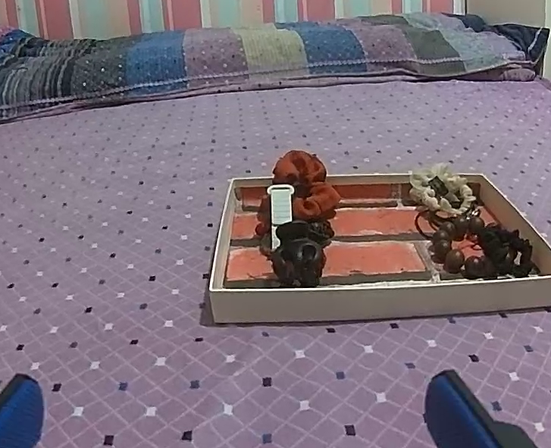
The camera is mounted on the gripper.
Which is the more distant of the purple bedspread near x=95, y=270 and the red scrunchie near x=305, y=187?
red scrunchie
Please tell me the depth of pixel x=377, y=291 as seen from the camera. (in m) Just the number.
0.364
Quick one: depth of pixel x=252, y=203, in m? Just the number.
0.583
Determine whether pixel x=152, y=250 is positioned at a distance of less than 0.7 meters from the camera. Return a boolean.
True
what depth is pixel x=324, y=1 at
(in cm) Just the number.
171.4
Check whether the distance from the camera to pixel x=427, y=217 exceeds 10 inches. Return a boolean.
True
